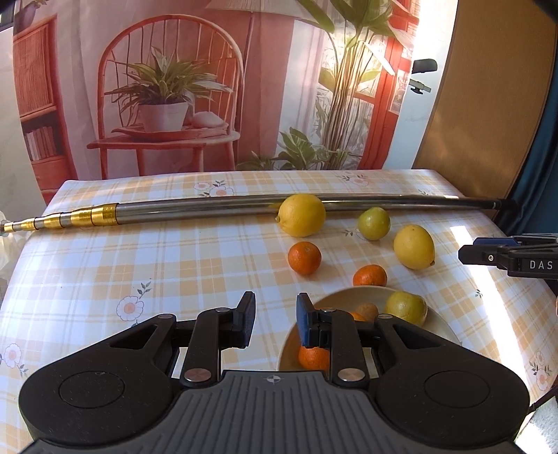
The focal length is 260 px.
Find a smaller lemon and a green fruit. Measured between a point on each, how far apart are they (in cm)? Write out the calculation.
Smaller lemon: at (301, 216), depth ≈ 31.5 cm
Green fruit: at (375, 222), depth ≈ 33.5 cm
Gap across the image ≈ 10.4 cm
Depth gap = 33.5 - 31.5 = 2.0 cm
Straight-line distance = √(gap across the image² + depth gap²) = √(10.4² + 2.0²) = 10.6 cm
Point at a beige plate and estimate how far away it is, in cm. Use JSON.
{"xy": [347, 300], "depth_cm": 25.0}
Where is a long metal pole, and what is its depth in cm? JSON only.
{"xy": [105, 215], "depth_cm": 30.2}
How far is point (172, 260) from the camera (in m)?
0.290
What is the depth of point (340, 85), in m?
0.636
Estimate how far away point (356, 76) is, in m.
0.620
